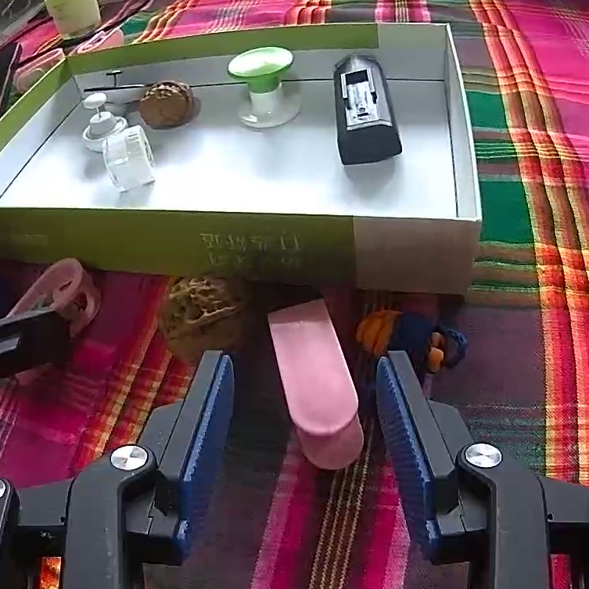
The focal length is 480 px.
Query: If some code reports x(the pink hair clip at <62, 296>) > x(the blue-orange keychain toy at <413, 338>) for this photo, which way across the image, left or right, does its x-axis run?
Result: Left
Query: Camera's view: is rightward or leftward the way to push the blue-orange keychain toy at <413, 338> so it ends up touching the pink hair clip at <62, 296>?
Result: Leftward
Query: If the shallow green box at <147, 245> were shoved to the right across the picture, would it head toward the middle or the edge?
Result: The middle
